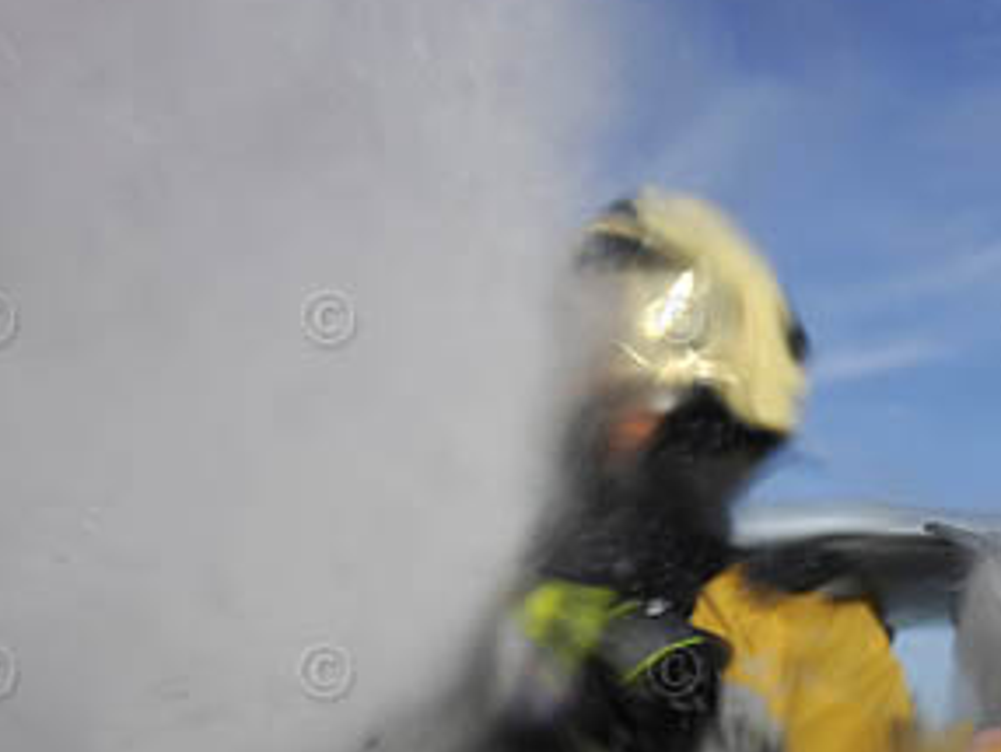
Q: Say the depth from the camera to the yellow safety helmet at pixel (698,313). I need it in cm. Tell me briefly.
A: 310 centimetres from the camera.
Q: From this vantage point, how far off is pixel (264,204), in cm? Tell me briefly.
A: Depth: 326 centimetres.
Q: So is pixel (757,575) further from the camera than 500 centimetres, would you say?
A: no
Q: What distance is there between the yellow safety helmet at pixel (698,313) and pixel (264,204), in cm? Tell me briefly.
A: Best guess: 55 centimetres.
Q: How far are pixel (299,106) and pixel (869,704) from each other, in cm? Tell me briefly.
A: 96 centimetres
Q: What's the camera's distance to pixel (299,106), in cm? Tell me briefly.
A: About 325 centimetres.
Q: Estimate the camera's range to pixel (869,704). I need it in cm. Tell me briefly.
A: Roughly 309 centimetres from the viewpoint.
